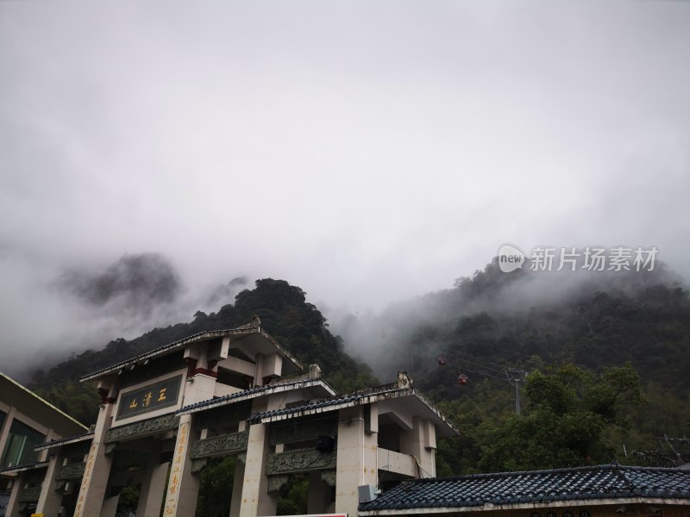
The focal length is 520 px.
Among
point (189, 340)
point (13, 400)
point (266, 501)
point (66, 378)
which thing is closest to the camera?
point (266, 501)

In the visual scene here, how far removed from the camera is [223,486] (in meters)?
28.3

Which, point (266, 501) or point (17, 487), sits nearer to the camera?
point (266, 501)

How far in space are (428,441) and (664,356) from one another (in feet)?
215

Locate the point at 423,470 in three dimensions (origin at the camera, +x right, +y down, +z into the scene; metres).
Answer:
(2.29, 6.17, 15.22)

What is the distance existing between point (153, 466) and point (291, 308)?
162 feet

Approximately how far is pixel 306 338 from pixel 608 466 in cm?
5563

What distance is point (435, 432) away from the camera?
16406mm

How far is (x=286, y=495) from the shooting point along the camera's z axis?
29547 mm

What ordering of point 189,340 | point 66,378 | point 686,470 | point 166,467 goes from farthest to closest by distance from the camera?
point 66,378 > point 166,467 > point 189,340 > point 686,470

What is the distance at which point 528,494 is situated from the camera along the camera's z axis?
10312mm

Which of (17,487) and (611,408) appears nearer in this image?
(611,408)

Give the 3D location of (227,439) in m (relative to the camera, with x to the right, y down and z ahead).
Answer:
(-3.62, 5.58, 16.12)

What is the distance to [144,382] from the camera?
2086cm

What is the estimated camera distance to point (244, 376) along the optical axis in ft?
68.1

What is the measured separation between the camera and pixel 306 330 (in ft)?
215

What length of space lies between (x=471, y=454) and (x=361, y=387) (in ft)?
56.8

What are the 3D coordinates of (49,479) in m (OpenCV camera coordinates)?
(-12.90, 9.66, 22.92)

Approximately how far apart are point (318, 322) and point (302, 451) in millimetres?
54422

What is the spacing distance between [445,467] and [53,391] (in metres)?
40.9

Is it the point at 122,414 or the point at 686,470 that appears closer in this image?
the point at 686,470

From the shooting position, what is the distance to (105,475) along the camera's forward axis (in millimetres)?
21031

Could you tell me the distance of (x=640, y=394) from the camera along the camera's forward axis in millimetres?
21422
